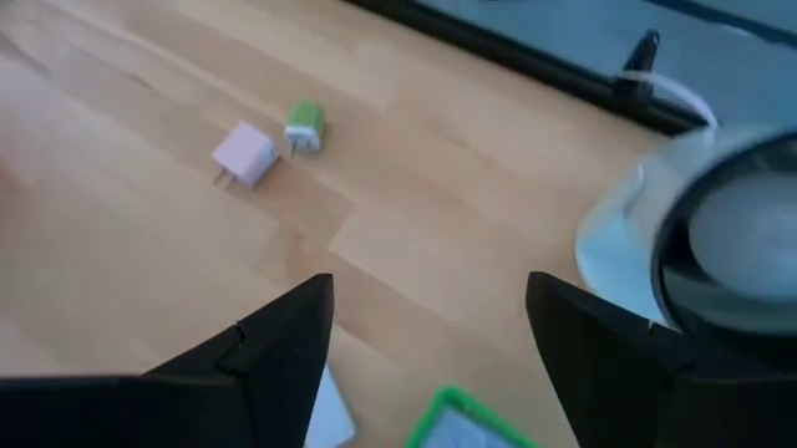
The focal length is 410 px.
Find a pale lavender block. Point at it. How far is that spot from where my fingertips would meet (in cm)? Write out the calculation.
Where the fingertips would meet: at (435, 291), depth ≈ 10.9 cm
Pale lavender block: at (244, 154), depth ≈ 35.0 cm
Ahead = object depth − fingertip depth = 35.0 − 10.9 = 24.1 cm
Right of the fingertips ≈ -14.2 cm
Down from the fingertips ≈ -7.7 cm
Distance = √(ahead² + right² + down²) = √(24.1² + (-14.2)² + (-7.7)²) = 29.0 cm
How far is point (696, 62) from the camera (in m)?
1.332
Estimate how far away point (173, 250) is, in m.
0.351
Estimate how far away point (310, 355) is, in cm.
8.7
